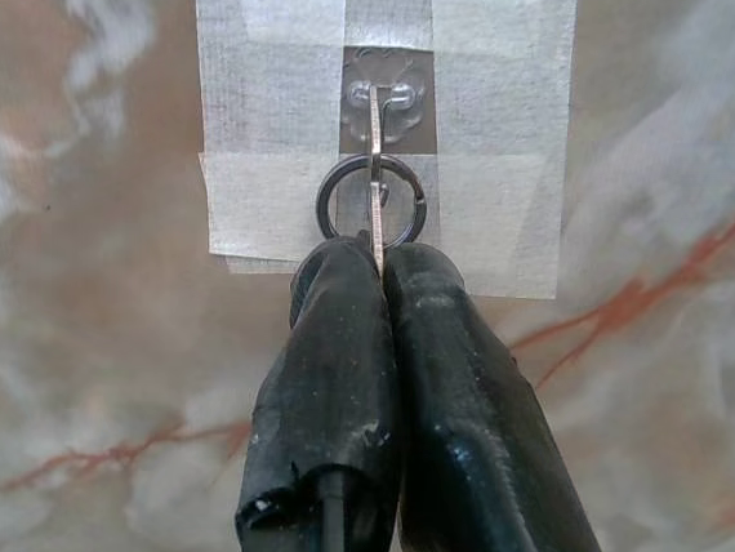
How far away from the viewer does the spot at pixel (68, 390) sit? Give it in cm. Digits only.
16.8
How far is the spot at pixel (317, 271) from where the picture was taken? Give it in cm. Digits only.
9.1
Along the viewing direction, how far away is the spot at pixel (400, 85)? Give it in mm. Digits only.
131
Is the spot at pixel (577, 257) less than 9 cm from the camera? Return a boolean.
false
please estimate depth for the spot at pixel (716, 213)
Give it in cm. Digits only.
15.7
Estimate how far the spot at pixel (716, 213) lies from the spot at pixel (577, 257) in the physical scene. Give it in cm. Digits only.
4.3
